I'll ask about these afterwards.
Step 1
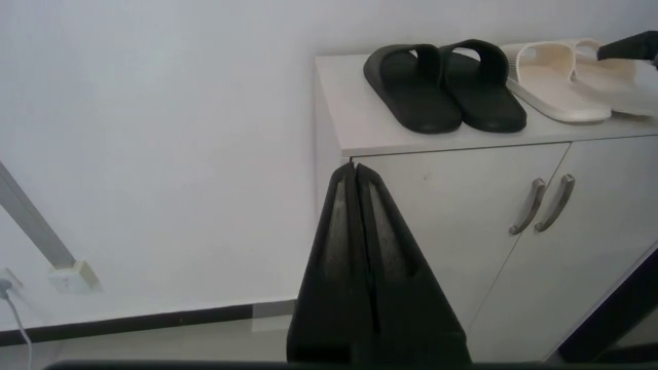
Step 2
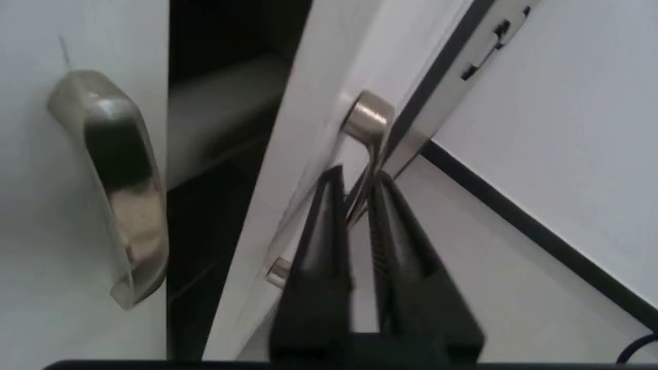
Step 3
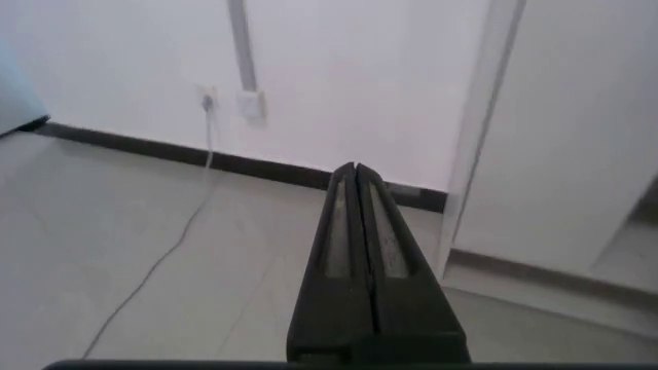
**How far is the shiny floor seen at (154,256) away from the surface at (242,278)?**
Approx. 23.6 centimeters.

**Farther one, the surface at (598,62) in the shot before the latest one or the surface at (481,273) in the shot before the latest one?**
The surface at (481,273) in the shot before the latest one.

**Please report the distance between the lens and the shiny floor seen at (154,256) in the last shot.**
Approx. 80.5 centimeters.

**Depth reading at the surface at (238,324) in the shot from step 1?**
Approx. 85.6 centimeters.

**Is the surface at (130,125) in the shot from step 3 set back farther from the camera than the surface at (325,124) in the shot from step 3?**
Yes.

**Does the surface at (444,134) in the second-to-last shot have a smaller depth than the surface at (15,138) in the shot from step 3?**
Yes.

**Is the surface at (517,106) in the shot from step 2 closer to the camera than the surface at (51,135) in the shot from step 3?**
Yes.

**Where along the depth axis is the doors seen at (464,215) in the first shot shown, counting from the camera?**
Approx. 35.9 centimeters.

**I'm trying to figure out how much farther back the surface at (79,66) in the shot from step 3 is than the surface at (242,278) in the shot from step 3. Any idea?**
Approx. 24.6 centimeters.

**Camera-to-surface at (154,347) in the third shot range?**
Approx. 65.0 centimeters.

